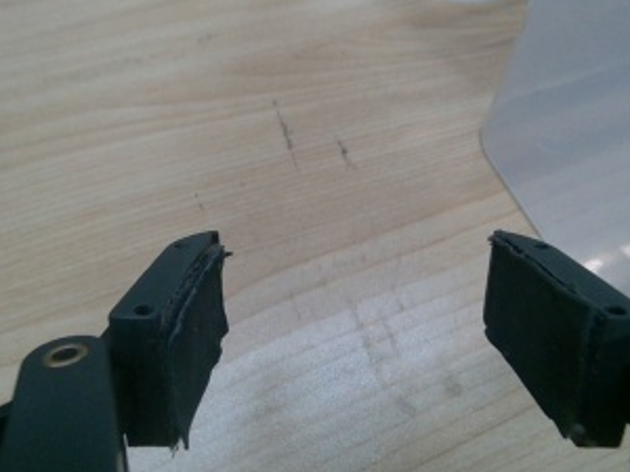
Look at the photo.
1. quick q: the spot at pixel [206, 414] under 6 centimetres from the cam?
A. No
B. Yes
A
2. How far away from the viewer does the spot at pixel [9, 384] sit?
A. 5 centimetres
B. 8 centimetres
C. 15 centimetres
D. 27 centimetres
C
3. Looking at this photo, would you say the spot at pixel [143, 378] is nearer to the camera than the spot at pixel [127, 219]?
A. No
B. Yes
B
4. Of the two, the spot at pixel [576, 280] and the spot at pixel [603, 202], which one is farther back?
A. the spot at pixel [603, 202]
B. the spot at pixel [576, 280]
A
5. I want to know how far the spot at pixel [481, 244] is from the camera.
A. 4 centimetres
B. 36 centimetres
C. 8 centimetres
D. 17 centimetres
D
6. Between the spot at pixel [143, 378] and the spot at pixel [481, 244], how far is it?
A. 14 centimetres
B. 45 centimetres
C. 25 centimetres
A
